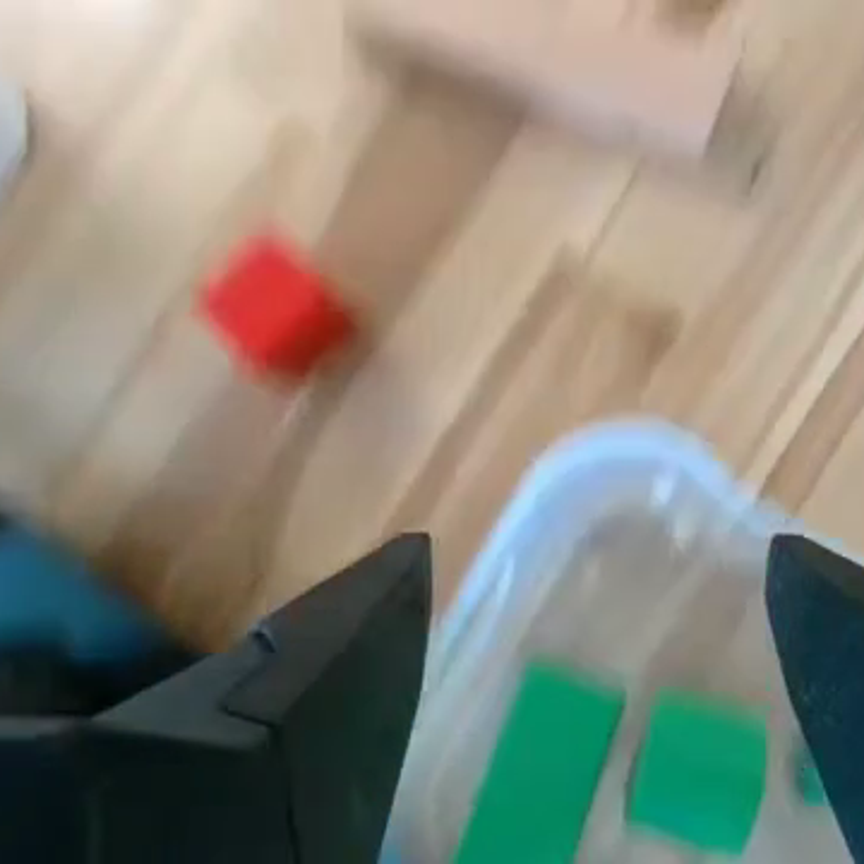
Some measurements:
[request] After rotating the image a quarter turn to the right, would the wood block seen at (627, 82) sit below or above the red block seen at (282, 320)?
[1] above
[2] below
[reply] 2
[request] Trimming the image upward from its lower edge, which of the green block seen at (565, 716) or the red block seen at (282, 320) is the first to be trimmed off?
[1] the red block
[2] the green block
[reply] 2
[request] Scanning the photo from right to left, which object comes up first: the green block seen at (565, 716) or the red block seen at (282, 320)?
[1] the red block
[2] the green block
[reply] 2
